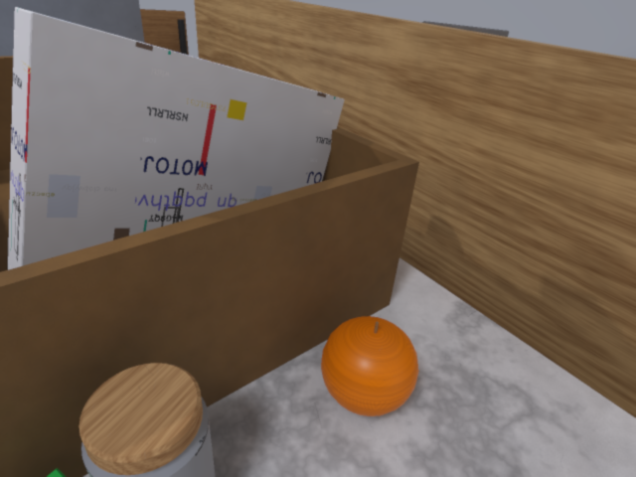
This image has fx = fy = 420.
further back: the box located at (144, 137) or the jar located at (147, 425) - the box
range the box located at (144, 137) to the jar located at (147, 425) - 8 inches
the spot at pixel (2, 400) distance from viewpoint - 9 inches
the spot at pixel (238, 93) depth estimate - 14 inches
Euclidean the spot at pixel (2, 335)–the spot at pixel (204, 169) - 8 inches
